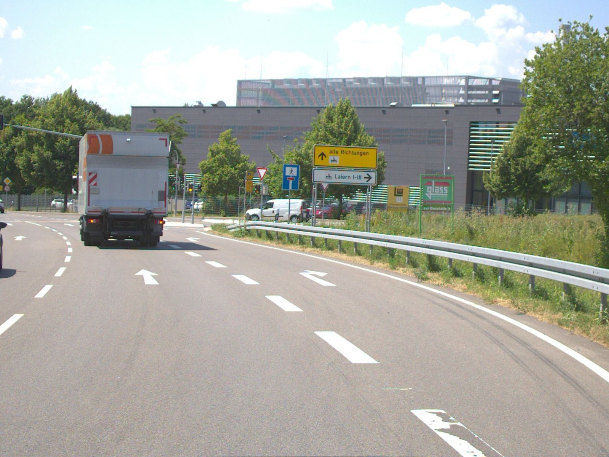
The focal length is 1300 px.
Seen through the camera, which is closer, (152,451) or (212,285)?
(152,451)

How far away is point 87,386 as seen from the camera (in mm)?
10629

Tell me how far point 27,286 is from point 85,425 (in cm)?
1414

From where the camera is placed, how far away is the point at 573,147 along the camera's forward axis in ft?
128

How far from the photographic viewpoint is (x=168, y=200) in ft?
131

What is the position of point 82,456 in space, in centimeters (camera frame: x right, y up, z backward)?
(-133, -136, -785)

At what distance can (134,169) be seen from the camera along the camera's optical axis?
131 feet

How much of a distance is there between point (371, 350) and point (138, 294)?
26.7 ft

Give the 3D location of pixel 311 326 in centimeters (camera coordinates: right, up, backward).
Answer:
(9, -122, -1648)

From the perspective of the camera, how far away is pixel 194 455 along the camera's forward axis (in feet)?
26.2

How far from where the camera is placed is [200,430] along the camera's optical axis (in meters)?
8.78

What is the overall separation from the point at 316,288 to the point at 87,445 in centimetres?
1533

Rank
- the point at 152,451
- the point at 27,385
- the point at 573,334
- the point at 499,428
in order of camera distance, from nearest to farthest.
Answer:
the point at 152,451 → the point at 499,428 → the point at 27,385 → the point at 573,334

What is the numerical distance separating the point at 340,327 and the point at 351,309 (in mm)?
2882

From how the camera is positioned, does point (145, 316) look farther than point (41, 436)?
Yes

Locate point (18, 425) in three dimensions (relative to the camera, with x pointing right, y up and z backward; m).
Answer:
(-1.97, -1.35, -8.98)

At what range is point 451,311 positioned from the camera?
19.0m

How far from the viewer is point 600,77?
36037 millimetres

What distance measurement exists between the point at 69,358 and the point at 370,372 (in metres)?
2.97

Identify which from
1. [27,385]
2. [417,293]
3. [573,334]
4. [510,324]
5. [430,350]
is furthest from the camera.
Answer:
[417,293]

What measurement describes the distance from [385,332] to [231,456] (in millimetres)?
7774

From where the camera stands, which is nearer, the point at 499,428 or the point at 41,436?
the point at 41,436

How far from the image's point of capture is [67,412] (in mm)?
9452
